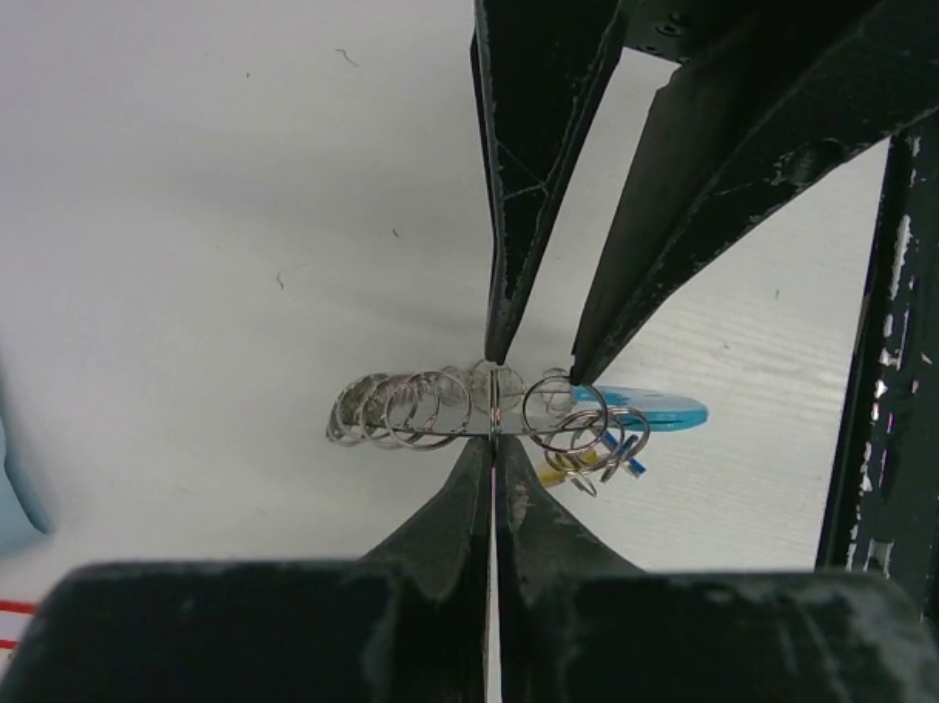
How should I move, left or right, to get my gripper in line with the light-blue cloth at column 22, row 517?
Left.
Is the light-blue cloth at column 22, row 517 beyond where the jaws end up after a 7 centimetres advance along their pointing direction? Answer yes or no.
No.
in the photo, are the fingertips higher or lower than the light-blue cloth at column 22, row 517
Higher.
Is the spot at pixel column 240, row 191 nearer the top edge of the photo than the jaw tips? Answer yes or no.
Yes.
